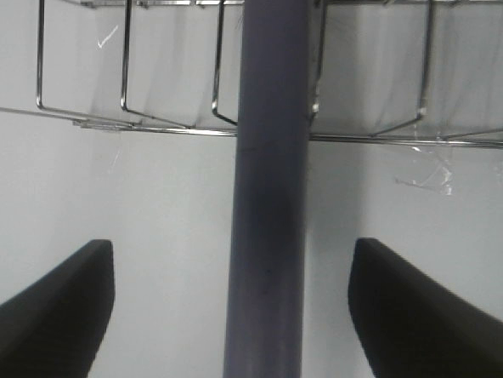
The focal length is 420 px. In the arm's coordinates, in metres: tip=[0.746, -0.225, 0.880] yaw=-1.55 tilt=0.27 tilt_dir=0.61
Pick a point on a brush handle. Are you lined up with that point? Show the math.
Brush handle: pixel (272, 182)
Where the gripper would land: (246, 224)
Offset right in the picture ~ 0.009 m
Offset up in the picture ~ 0.016 m
Picture right, in the arm's axes = (cos(yaw), sin(yaw)) = (cos(-1.55), sin(-1.55)) = (0.021, -1.000)
Picture up, in the arm's axes = (-sin(yaw), cos(yaw)) = (1.000, 0.021)
Move = offset right * picture right + offset up * picture up = 0.009 * (0.021, -1.000) + 0.016 * (1.000, 0.021) = (0.016, -0.009) m
New position = tip + move = (0.746, -0.225) + (0.016, -0.009) = (0.762, -0.234) m
Distance to move = sqrt(0.016**2 + (-0.009)**2) = 0.018 m
Lined up (within 0.02 m)? 0.018 < 0.02, so yes
